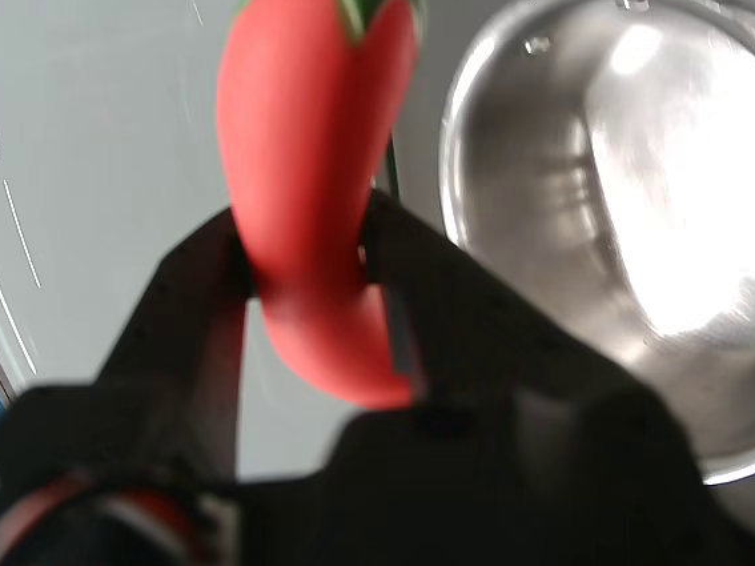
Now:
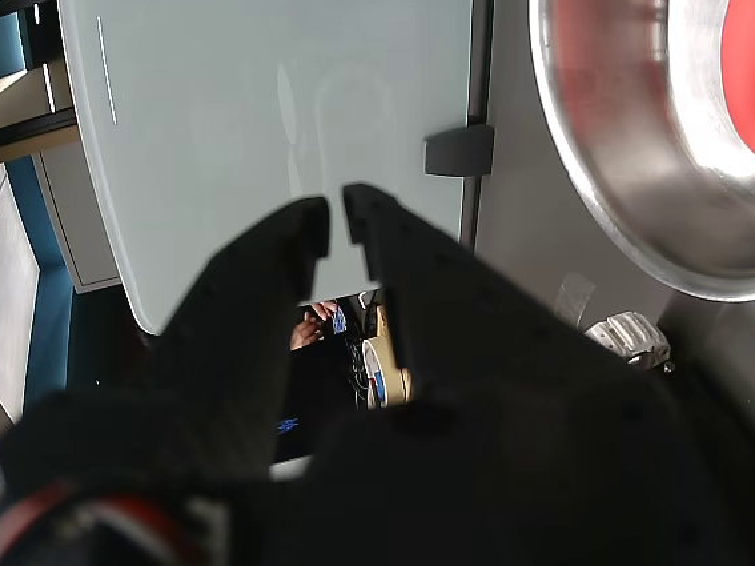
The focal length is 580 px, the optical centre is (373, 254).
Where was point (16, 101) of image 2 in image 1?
out of view
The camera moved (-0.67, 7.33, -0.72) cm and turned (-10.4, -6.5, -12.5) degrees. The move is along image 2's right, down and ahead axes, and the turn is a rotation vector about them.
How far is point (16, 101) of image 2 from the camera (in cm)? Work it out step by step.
Match in image 1: out of view, so can't triangulate
Depth by eye ≈ 254.8 cm
